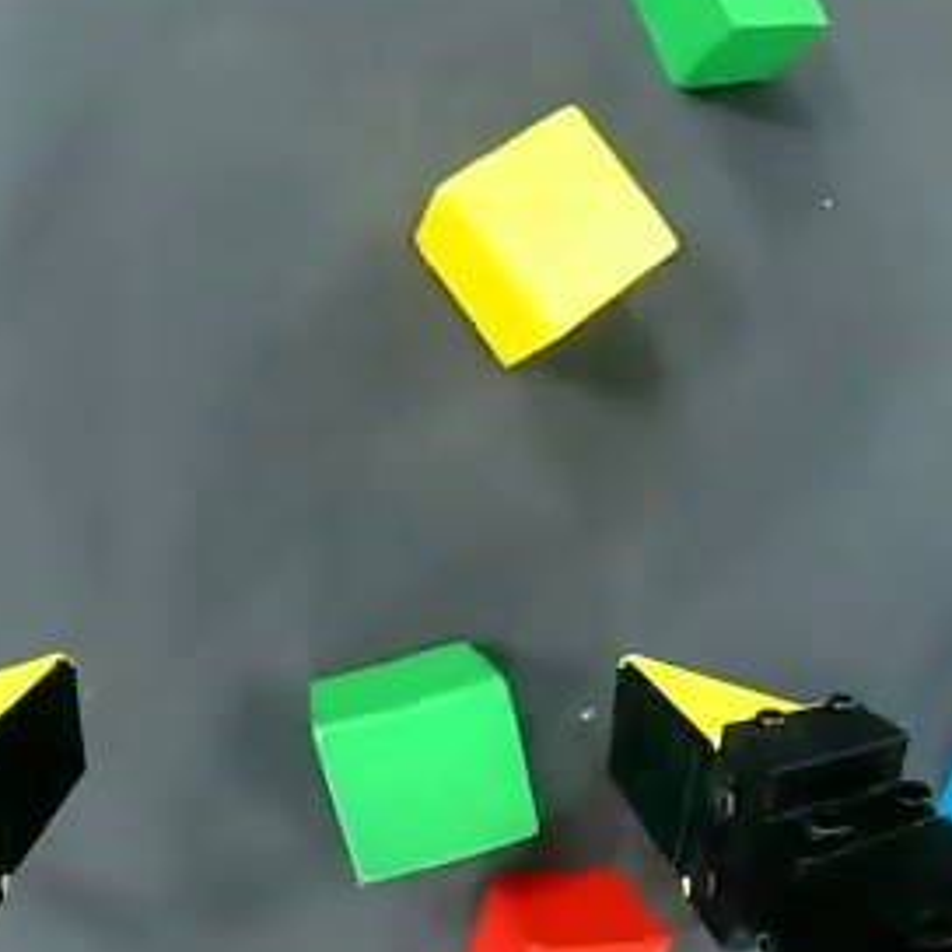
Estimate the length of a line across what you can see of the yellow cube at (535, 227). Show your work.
Actual span ~ 2.9 cm
Opposite edges: (484, 156), (595, 310)
Span in the image = sqrt((595 - 484)**2 + (310 - 156)**2) = 190 px
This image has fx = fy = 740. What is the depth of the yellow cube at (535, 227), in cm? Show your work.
Distance from the camera = focal length * actual span / span in the image = 740 * 2.9 / 190 = 11.3 cm
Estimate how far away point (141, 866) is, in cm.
12.2
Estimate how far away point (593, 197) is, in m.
0.11
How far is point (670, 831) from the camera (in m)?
0.08
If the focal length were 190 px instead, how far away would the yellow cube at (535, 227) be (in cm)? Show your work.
Distance from the camera = focal length * actual span / span in the image = 190 * 2.9 / 190 = 2.9 cm
